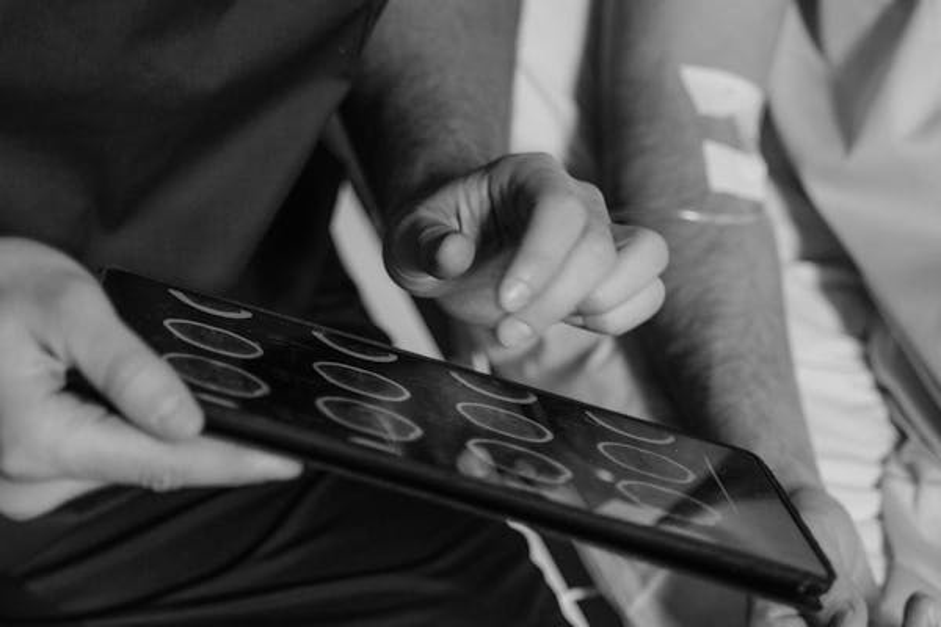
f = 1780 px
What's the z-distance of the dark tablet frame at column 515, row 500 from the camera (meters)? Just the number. 0.573
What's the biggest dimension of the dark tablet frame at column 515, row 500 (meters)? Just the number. 0.250
